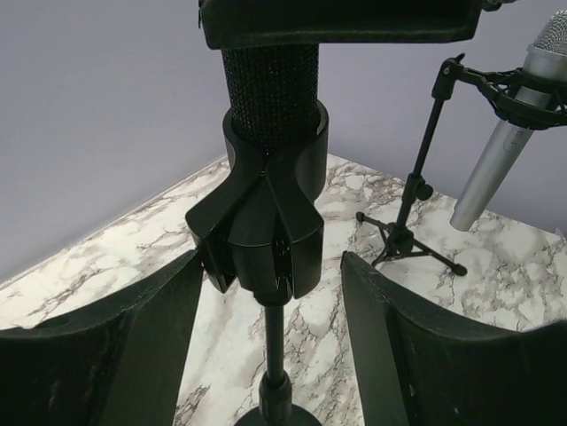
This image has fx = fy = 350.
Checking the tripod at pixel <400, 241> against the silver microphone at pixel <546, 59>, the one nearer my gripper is the silver microphone.
